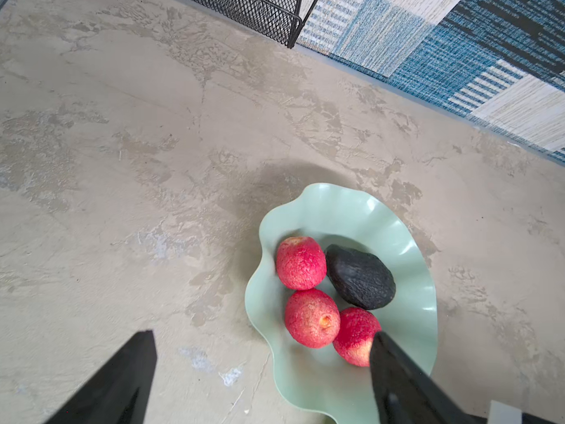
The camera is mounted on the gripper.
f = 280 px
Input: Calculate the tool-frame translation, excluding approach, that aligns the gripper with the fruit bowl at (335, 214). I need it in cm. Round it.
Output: You'd move 9 cm right and 9 cm down.
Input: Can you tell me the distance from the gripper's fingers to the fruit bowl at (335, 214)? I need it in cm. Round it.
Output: 27 cm away.
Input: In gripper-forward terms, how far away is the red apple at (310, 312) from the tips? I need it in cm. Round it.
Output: Roughly 14 cm ahead of the tips.
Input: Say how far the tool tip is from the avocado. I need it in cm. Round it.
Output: Looks like 25 cm.
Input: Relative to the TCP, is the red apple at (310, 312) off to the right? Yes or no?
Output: Yes.
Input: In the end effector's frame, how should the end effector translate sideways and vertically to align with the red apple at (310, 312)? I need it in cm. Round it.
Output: It's 5 cm right and 14 cm down.
